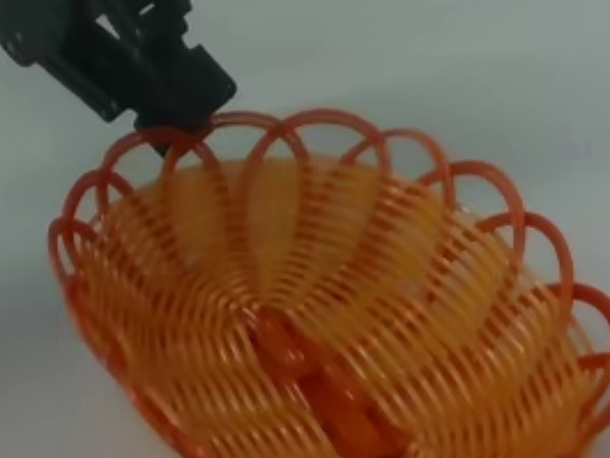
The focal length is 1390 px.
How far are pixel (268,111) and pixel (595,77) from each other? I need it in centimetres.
Somewhere around 13.5 cm.
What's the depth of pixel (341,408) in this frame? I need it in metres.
It's roughly 0.372 m from the lens.
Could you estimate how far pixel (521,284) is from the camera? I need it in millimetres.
Somewhere near 373 mm.
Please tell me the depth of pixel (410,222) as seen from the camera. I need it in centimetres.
I'd say 41.0 cm.
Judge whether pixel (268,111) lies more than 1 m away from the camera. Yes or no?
no
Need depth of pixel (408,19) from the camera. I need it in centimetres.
65.9 cm from the camera.
